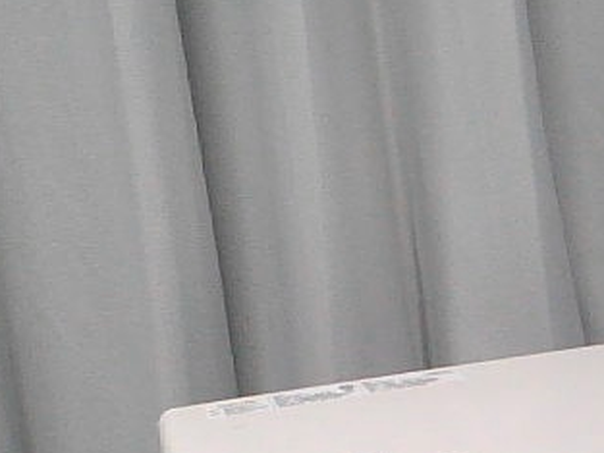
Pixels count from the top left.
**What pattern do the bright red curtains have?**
The curtain-like fabric is grey rather than bright red, and it looks plain, with only folds showing.

**Verify: the surface at (296, 303) has smaller depth from the camera than the spot at (562, 423). Write 1 for yes and 0 for no.**
0

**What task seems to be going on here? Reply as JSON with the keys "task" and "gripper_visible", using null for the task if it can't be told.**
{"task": null, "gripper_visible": false}

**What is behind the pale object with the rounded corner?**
Grey hanging fabric that looks like a curtain is behind it.

**Tell me the distance from the viewpoint to the surface at (354, 145). (in cm)**
That's 69.6 centimetres.

**So how far away from us is the surface at (74, 224) in this picture? (in cm)**
Roughly 68.6 centimetres.

**Straight-line distance, the surface at (164, 143) to the spot at (562, 423)? (in cm)**
It comes to 33.2 centimetres.

